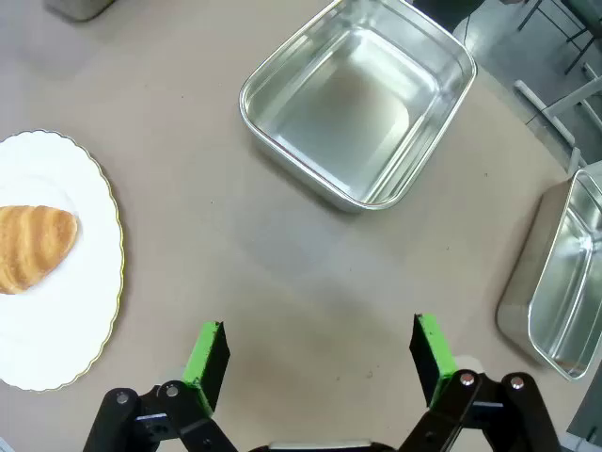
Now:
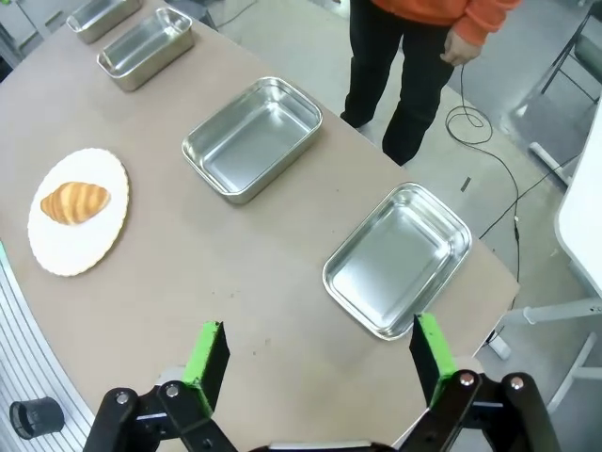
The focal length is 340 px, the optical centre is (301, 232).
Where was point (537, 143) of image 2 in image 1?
[522, 81]
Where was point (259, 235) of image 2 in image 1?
[395, 263]
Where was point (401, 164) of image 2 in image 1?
hidden
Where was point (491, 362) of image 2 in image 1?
hidden
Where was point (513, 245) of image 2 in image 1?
hidden
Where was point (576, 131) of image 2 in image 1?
[554, 70]
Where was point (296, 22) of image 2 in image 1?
out of view
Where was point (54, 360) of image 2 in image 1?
out of view
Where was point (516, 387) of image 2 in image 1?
on the gripper
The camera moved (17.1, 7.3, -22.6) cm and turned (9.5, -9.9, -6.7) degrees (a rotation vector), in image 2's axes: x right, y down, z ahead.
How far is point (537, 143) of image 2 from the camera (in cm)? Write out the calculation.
Same point in image 1: (522, 81)
Lens distortion: too large to triangulate
Estimated depth ≈ 145.9 cm
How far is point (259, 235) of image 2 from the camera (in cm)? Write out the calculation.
Same point in image 1: (395, 263)
Lens distortion: small
With the camera's turn undone = (395, 263) rotated by (-9.5, 9.9, 6.7) degrees = (458, 341)
Parallax in x = 458 - 259 = 199 px
Pixels from centre = 458 - 301 = 157 px
Depth = (focal length * move right - pixels from centre * move ahead) / parallax = (340 * 17.1 - 157 * (-22.6)) / 199 = (5814 - (-3548.2)) / 199 = 9362.2 / 199 = 47.0 cm
